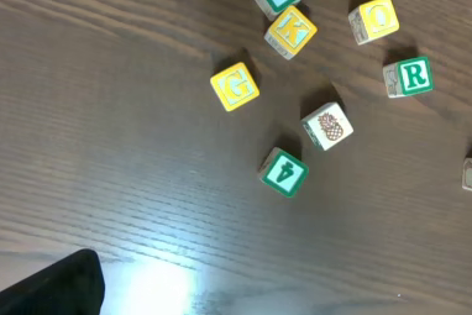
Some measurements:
For a 0.07 m opening, is the green-edged cube at pixel (282, 172) narrow enough? True or false?

true

distance from camera to the green-edged cube at pixel (282, 172)? Give it in m.

~0.327 m

how wide would u say the yellow-faced cube at pixel (232, 82) is
Give it in m.

~0.030 m

Tell me the distance from the viewpoint to the yellow-faced cube at pixel (232, 82). Give it in m.

~0.317 m

